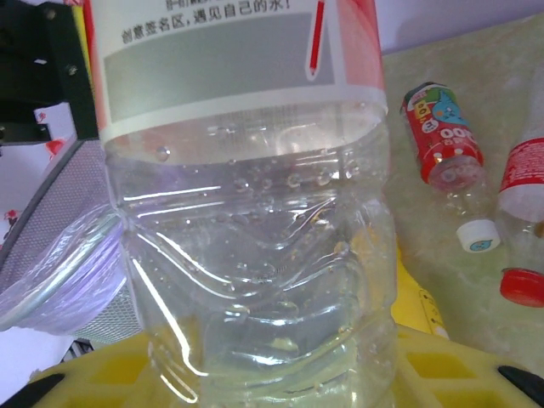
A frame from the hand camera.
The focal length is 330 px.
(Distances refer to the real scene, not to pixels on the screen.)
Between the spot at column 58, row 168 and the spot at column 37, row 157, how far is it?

They're about 41.8 cm apart.

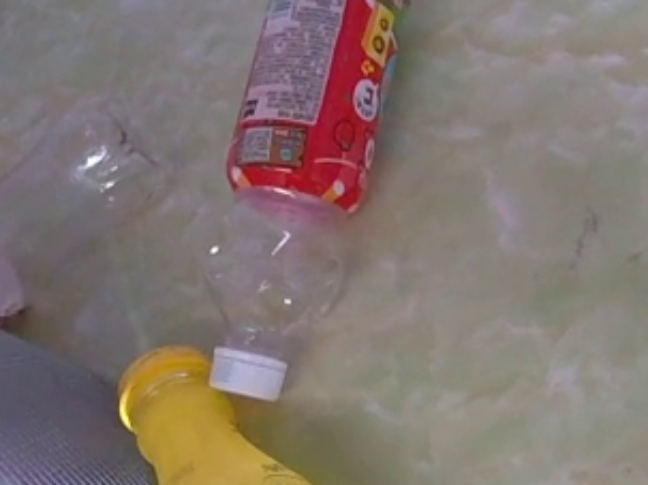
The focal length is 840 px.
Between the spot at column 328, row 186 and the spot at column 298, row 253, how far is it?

They're about 4.8 cm apart.

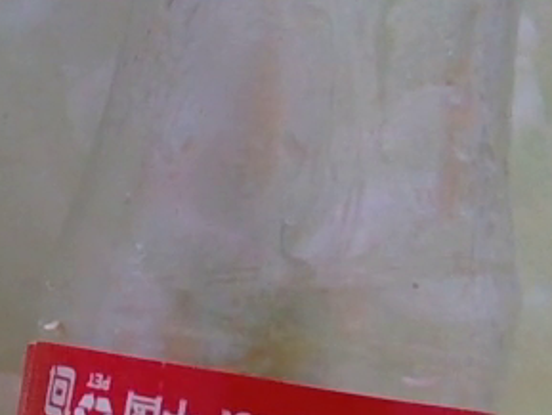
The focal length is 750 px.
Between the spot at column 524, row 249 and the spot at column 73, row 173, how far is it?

They're about 8.3 cm apart.

